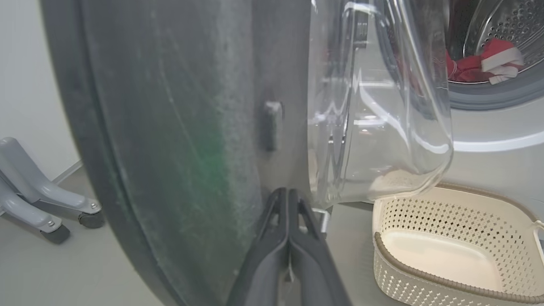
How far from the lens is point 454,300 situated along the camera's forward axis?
1.232 feet

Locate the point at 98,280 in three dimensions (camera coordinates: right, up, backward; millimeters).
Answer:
(-356, -263, -577)

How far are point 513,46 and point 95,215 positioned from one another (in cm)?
92.6

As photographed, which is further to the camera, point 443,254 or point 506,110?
point 443,254

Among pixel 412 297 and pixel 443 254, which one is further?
pixel 443 254

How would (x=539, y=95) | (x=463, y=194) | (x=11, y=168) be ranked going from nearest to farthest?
(x=539, y=95) < (x=463, y=194) < (x=11, y=168)

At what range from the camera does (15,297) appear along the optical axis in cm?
56.0

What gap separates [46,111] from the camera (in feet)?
2.265

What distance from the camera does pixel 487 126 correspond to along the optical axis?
0.442 m

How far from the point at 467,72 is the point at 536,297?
1.180 ft

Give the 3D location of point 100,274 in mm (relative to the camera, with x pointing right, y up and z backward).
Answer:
(-358, -255, -589)

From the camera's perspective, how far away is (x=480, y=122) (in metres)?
0.443

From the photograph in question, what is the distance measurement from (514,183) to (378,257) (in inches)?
11.19

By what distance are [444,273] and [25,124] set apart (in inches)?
38.26

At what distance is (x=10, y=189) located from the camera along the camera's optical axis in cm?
66.5

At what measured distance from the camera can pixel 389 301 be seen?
19.20 inches

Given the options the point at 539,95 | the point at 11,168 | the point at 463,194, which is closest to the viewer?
the point at 539,95

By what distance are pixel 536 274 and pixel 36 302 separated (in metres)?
0.901

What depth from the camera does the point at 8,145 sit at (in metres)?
0.628

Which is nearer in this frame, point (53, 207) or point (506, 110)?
point (506, 110)

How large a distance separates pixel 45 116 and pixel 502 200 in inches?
39.97

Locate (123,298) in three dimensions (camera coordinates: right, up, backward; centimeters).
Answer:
(-28.6, -28.1, -54.3)

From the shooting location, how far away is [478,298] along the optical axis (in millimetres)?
355
